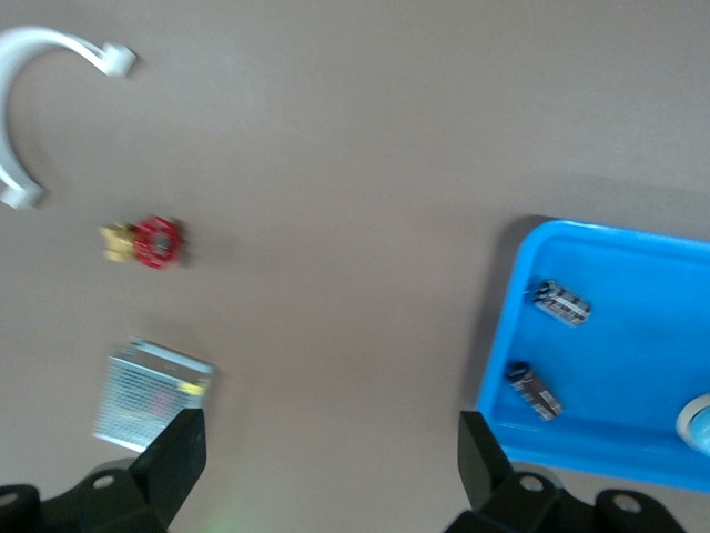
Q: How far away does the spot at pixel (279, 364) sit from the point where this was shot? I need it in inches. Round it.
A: Close to 19 in.
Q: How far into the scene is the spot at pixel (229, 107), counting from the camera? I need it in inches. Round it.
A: Approximately 16 in.
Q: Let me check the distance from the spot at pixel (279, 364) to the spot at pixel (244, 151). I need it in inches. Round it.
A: The distance is about 9 in.
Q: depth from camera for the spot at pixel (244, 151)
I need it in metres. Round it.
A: Roughly 0.42 m from the viewpoint.
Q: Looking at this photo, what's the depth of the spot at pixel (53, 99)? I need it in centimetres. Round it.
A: The camera is 42 cm from the spot at pixel (53, 99).
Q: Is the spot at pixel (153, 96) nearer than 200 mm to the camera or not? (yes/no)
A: No.
